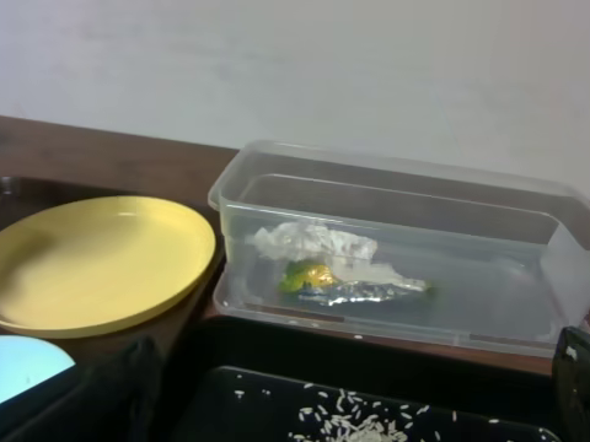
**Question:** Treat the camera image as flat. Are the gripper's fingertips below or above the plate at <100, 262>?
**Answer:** below

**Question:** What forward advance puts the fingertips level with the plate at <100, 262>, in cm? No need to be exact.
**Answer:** 23

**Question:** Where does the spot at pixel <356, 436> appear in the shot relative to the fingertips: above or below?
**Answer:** below

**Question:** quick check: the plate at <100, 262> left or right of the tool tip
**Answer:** left

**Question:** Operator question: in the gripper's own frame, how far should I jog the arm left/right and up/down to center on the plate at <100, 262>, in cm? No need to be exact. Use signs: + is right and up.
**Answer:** -22, -11

